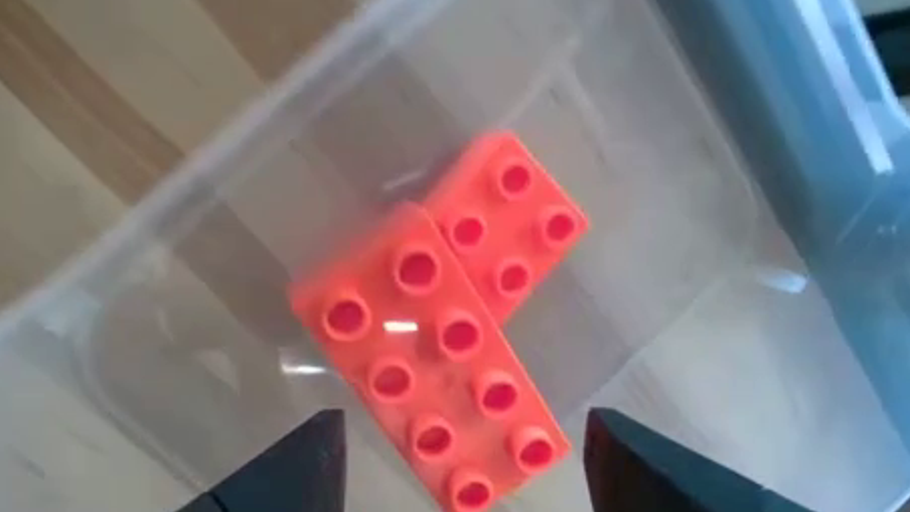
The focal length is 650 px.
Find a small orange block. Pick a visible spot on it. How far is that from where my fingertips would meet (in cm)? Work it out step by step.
Where the fingertips would meet: pixel (474, 436), depth ≈ 10.9 cm
Small orange block: pixel (395, 315), depth ≈ 12.9 cm
Forward = object depth - fingertip depth = 12.9 - 10.9 = 2.0 cm
Right of the fingertips ≈ -1.4 cm
Down from the fingertips ≈ -2.0 cm
Total distance = √(forward² + right² + down²) = √(2.0² + (-1.4)² + (-2.0)²) = 3.2 cm
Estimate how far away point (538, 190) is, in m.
0.151
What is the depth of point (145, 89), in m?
0.151
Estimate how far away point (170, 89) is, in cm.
15.2
